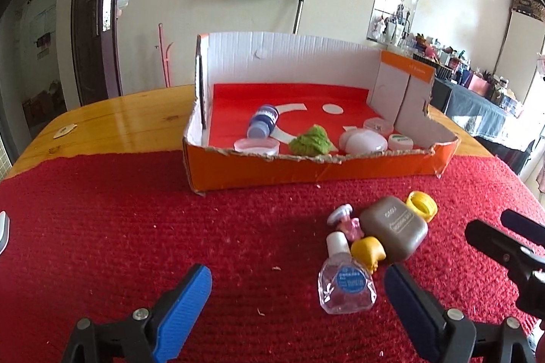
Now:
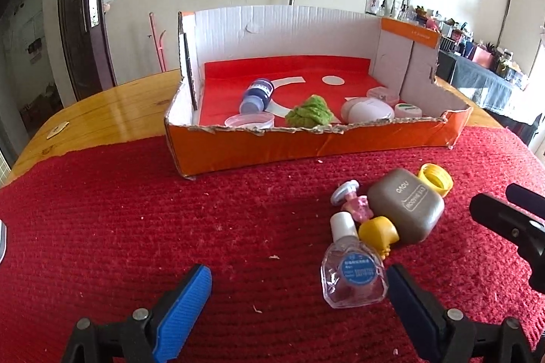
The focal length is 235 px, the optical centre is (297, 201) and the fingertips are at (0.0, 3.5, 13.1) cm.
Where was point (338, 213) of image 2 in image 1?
[333, 233]
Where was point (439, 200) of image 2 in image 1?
[423, 224]
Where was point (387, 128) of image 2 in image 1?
[380, 160]
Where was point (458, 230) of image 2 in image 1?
[441, 251]
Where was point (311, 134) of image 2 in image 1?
[314, 163]
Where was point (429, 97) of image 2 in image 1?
[421, 128]
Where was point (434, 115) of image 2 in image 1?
[424, 147]
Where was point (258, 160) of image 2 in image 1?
[264, 182]
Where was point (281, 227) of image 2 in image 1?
[282, 242]
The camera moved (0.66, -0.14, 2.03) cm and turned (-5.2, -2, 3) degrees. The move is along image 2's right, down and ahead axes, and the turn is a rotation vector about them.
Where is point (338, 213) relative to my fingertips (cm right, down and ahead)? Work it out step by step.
Same point in image 1: (333, 233)
Lens distortion: small
With the camera's turn undone = (333, 233) rotated by (5.2, 2, -3) degrees = (342, 209)
Disparity in x = 342 - 338 = 4 px, too small to triangulate
Depth by eye ≈ 13.5 cm
Right of the camera = (x - centre x) * depth / focal length = (338 - 297) * 13.5 / 235 = 2.4 cm
Down from the camera = (y - centre y) * depth / focal length = (213 - 201) * 13.5 / 235 = 0.7 cm
From the fingertips = (right, down, depth) - fingertips = (2.4, 0.7, 13.5) - (0.0, 3.5, 13.1) = (2.4, -2.8, 0.4) cm
Between the fingers? no
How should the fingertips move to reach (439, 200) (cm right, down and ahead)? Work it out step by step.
Same point in image 1: (423, 224)
Lens distortion: too large to triangulate
Depth by eye ≈ 14.0 cm
Right of the camera ≈ 9.7 cm
Down from the camera ≈ -0.1 cm
From the fingertips = (right, down, depth) - fingertips = (9.7, -0.1, 14.0) - (0.0, 3.5, 13.1) = (9.7, -3.6, 0.9) cm
Between the fingers? no
